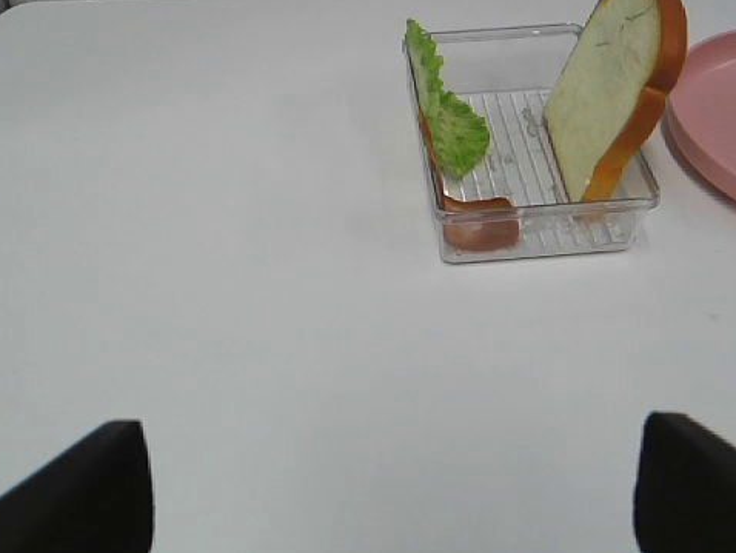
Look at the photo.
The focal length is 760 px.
Give the depth of the spot at pixel (676, 39) relative to the camera.
A. 411 millimeters B. 201 millimeters C. 98 millimeters
A. 411 millimeters
Find the distance between the spot at pixel (56, 208) and the camera.
A. 513 millimeters B. 1640 millimeters C. 917 millimeters D. 2933 millimeters
A. 513 millimeters
With the spot at pixel (665, 526) as zero, what's the depth of the spot at pixel (552, 39)?
A. 687 millimeters B. 451 millimeters
B. 451 millimeters
Where along the depth axis is the spot at pixel (13, 512), counting from the camera?
A. 161 millimeters B. 90 millimeters
B. 90 millimeters
The spot at pixel (56, 375) vs the spot at pixel (79, 119): is the first one nearer the camera?
A. Yes B. No
A. Yes
How much is the distance from the spot at pixel (56, 375) to the spot at pixel (56, 208)?
A. 79 millimeters B. 135 millimeters C. 46 millimeters
B. 135 millimeters
How far do you reckon the spot at pixel (676, 39) is from the spot at pixel (665, 526)?
A. 366 millimeters B. 641 millimeters C. 1124 millimeters
A. 366 millimeters
